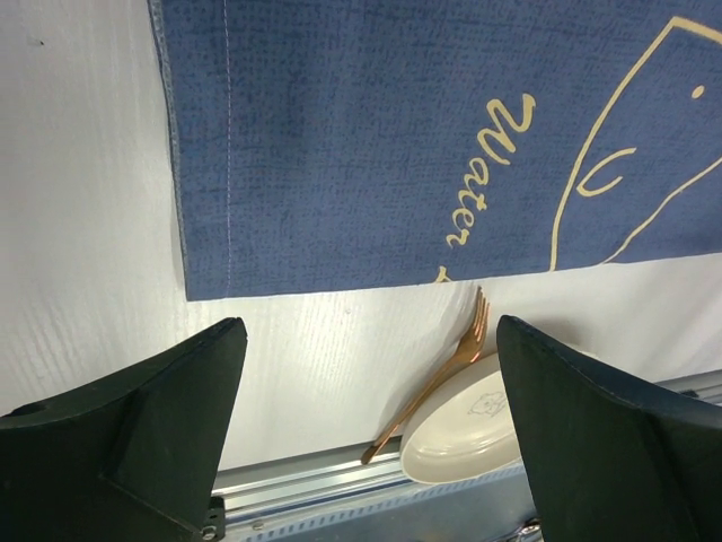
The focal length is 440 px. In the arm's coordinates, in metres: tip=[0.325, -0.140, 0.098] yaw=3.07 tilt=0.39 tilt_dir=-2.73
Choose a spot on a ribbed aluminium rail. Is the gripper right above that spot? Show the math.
Ribbed aluminium rail: pixel (305, 480)
Spot straight below the gripper: (312, 209)
Error right in the image ≈ -0.031 m
Error up in the image ≈ -0.286 m
Image right, in the arm's axes = (cos(yaw), sin(yaw)) = (cos(3.07), sin(3.07)) = (-0.997, 0.072)
Image up, in the arm's axes = (-sin(yaw), cos(yaw)) = (-0.072, -0.997)
Move = error right · image right + error up · image up = -0.031 · (-0.997, 0.072) + (-0.286) · (-0.072, -0.997) = (0.051, 0.283) m
New position = tip + move = (0.325, -0.140) + (0.051, 0.283) = (0.376, 0.143) m
Distance to move = √(0.051² + 0.283²) = 0.288 m
Lined up (within 0.02 m)? 0.288 ≥ 0.02, so no
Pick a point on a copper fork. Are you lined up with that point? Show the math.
Copper fork: pixel (440, 378)
Spot straight below the gripper: (312, 209)
Error right in the image ≈ 0.086 m
Error up in the image ≈ -0.173 m
Image right, in the arm's axes = (cos(yaw), sin(yaw)) = (cos(3.07), sin(3.07)) = (-0.997, 0.072)
Image up, in the arm's axes = (-sin(yaw), cos(yaw)) = (-0.072, -0.997)
Move = error right · image right + error up · image up = 0.086 · (-0.997, 0.072) + (-0.173) · (-0.072, -0.997) = (-0.073, 0.179) m
New position = tip + move = (0.325, -0.140) + (-0.073, 0.179) = (0.252, 0.039) m
Distance to move = √((-0.073)² + 0.179²) = 0.193 m
Lined up (within 0.02 m)? 0.193 ≥ 0.02, so no
